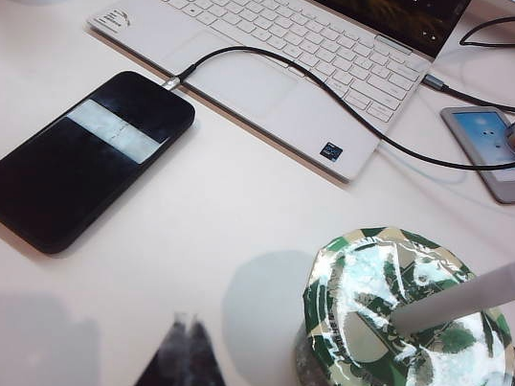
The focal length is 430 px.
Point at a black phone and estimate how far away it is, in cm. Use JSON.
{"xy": [59, 179], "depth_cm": 30.7}
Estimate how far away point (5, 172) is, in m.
0.304
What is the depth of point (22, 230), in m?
0.281
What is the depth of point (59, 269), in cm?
27.8
